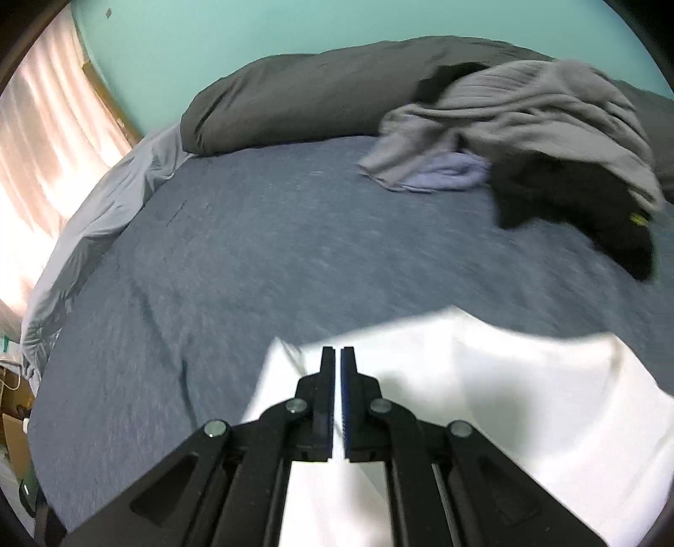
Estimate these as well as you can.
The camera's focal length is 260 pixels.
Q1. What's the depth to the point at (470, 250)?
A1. 23.7 cm

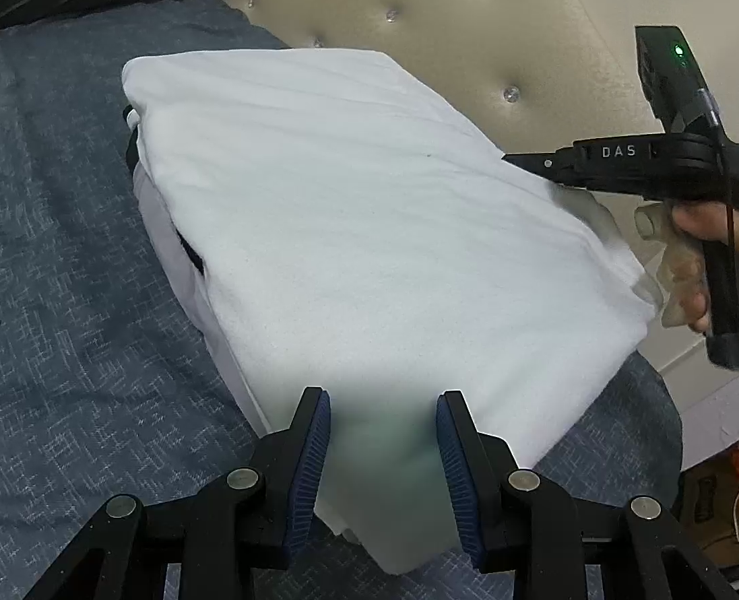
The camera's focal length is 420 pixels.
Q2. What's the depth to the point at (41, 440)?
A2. 18.5 cm

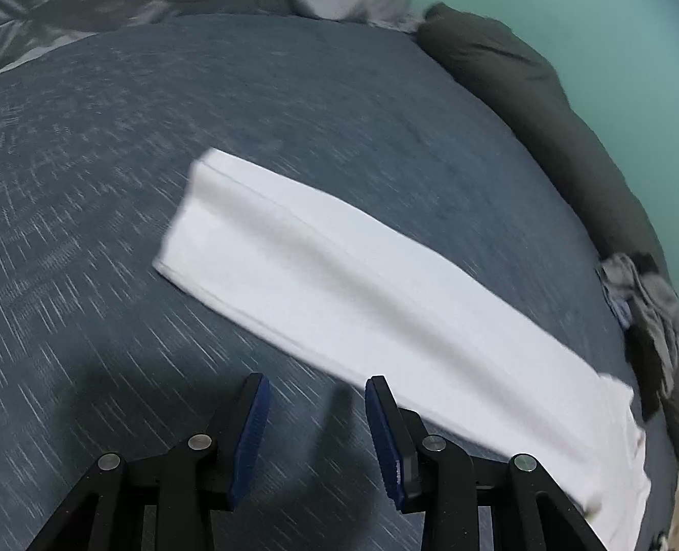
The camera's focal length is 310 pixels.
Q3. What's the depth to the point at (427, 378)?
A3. 15.7 cm

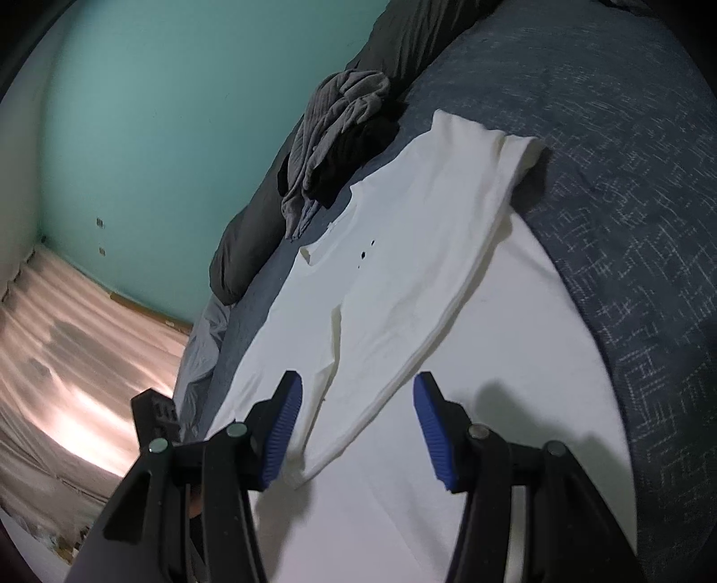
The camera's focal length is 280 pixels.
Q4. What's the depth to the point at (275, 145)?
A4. 100.9 cm

